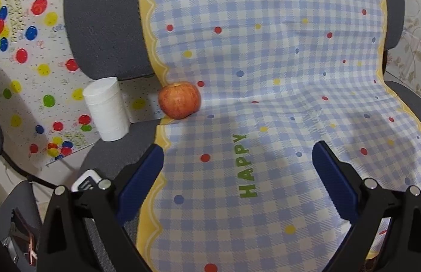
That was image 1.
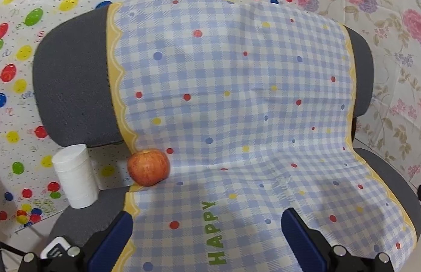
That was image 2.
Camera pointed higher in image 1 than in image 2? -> no
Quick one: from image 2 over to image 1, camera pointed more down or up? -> down
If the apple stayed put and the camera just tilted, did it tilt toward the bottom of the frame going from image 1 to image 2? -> no
